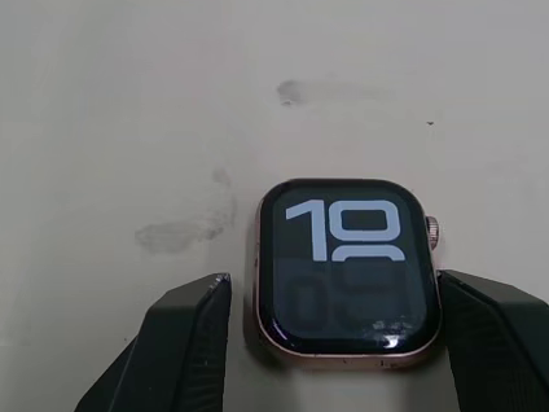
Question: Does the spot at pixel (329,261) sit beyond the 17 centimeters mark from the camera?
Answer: no

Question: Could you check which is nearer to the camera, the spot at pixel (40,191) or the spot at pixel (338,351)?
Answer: It looks like the spot at pixel (338,351) is nearer.

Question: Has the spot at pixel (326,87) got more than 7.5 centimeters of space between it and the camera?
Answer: yes

